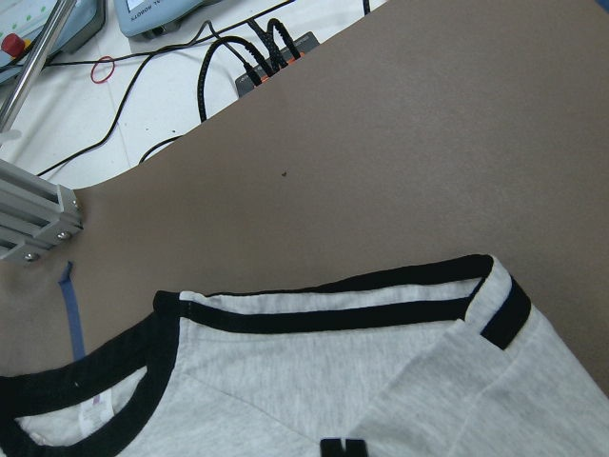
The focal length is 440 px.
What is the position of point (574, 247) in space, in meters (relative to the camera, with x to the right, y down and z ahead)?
(0.134, 0.010, 0.218)

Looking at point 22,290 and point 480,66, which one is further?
point 22,290

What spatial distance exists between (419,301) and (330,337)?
5.2 centimetres

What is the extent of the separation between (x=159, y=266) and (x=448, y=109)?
0.710 ft

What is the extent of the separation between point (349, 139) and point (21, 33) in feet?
1.930

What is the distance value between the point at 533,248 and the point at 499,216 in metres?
0.024

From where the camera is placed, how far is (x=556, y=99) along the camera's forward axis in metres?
0.246

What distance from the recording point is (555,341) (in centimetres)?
19.2

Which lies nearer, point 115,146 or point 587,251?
point 587,251

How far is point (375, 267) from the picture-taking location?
252 millimetres

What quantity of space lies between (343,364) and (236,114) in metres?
0.194

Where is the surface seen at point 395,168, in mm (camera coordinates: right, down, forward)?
(55, -36, 268)

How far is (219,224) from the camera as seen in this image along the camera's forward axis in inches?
11.80

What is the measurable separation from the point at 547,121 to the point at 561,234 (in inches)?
2.61

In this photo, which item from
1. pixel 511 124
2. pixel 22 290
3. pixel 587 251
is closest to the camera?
pixel 587 251

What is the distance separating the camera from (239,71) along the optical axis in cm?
48.1

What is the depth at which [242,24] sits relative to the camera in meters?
0.501

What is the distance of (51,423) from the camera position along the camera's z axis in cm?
29.3

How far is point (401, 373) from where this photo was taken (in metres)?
0.207

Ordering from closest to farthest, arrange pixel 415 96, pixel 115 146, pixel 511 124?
pixel 511 124
pixel 415 96
pixel 115 146

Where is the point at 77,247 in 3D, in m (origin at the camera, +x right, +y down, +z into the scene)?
(-0.174, 0.015, 0.336)

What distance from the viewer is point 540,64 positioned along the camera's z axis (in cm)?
25.6

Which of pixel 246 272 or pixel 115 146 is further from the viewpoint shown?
pixel 115 146
